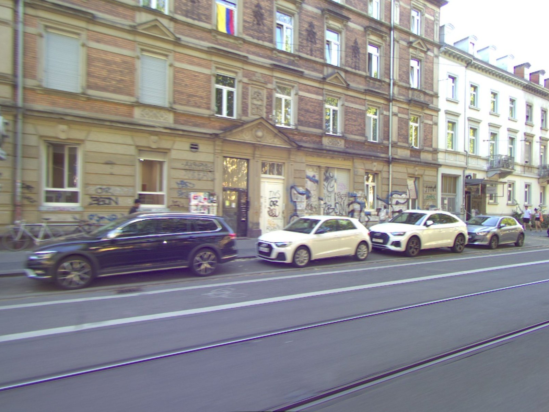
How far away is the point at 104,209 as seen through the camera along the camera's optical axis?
12.7m

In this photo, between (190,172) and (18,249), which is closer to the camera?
(18,249)

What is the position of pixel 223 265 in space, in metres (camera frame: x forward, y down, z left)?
(9.40, 1.60, 1.43)

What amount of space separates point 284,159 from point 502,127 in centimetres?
2216

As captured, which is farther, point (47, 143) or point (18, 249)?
point (47, 143)

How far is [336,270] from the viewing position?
8.83 metres

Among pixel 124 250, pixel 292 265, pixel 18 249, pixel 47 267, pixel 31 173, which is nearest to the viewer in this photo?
pixel 47 267

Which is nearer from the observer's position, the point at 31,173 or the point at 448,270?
the point at 448,270

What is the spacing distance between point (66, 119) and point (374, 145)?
15.8 meters

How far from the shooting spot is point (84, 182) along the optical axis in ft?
40.8

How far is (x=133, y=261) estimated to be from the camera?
24.5ft

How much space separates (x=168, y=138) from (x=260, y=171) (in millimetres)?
6435

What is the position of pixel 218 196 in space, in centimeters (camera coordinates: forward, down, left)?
(1524, -43, 253)

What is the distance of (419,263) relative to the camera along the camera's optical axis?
33.0 feet

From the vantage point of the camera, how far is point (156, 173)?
14592 mm

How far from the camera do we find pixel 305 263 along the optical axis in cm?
991

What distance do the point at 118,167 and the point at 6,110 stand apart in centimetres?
377

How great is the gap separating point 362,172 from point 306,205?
4.31 meters

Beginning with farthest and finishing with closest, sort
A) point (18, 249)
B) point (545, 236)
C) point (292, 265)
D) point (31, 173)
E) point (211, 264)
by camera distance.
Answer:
point (545, 236)
point (31, 173)
point (18, 249)
point (292, 265)
point (211, 264)

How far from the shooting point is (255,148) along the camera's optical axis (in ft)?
52.7

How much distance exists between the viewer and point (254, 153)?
1605cm

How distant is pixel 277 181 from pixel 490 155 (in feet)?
68.6

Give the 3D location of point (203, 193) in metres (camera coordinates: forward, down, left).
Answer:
(14.46, -0.53, 3.06)
